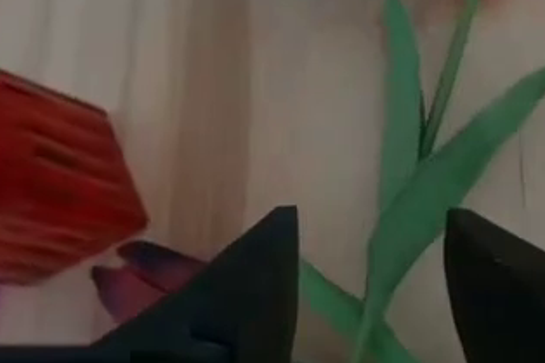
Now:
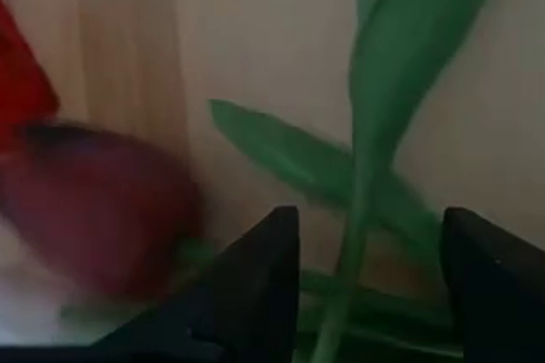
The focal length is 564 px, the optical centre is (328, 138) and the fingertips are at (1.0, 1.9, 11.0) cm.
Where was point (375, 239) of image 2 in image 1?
[368, 360]
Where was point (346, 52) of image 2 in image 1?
[364, 238]
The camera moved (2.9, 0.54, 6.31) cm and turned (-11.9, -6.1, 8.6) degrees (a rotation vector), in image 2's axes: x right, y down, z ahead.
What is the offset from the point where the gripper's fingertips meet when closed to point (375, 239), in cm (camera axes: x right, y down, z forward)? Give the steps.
Match in image 1: (368, 360)
Lens distortion: small
Corrected for the turn = (368, 360) rotated by (11.9, 6.1, -8.6) degrees = (448, 224)
Shift in x = 448 - 375 = 73 px
Pixels from centre = 448 - 328 = 120 px
Depth = (focal length * move right - pixels from centre * move ahead) / shift = (564 * 2.9 - 120 * 6.31) / 73 = (1635.6 - 757.2) / 73 = 878.4 / 73 = 12.0 cm
Right of the camera = (x - centre x) * depth / focal length = (375 - 328) * 12.0 / 564 = 1.0 cm
Down from the camera = (y - centre y) * depth / focal length = (239 - 138) * 12.0 / 564 = 2.1 cm
From the fingertips = (right, down, depth) - fingertips = (1.0, 2.1, 12.0) - (1.0, 1.9, 11.0) = (0.0, 0.2, 1.0) cm
Would the fingertips close on that exact spot? maybe
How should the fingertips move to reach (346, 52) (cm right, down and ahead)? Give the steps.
Match in image 1: (364, 238)
Lens distortion: small
Corrected for the turn = (364, 238) rotated by (11.9, 6.1, -8.6) degrees = (430, 110)
Shift in x = 430 - 346 = 84 px
Pixels from centre = 430 - 328 = 102 px
Depth = (focal length * move right - pixels from centre * move ahead) / shift = (564 * 2.9 - 102 * 6.31) / 84 = (1635.6 - 643.62) / 84 = 991.98 / 84 = 11.8 cm
Right of the camera = (x - centre x) * depth / focal length = (346 - 328) * 11.8 / 564 = 0.4 cm
Down from the camera = (y - centre y) * depth / focal length = (52 - 138) * 11.8 / 564 = -1.8 cm
From the fingertips = (right, down, depth) - fingertips = (0.4, -1.8, 11.8) - (1.0, 1.9, 11.0) = (-0.6, -3.7, 0.8) cm
Would the fingertips close on that exact spot? no
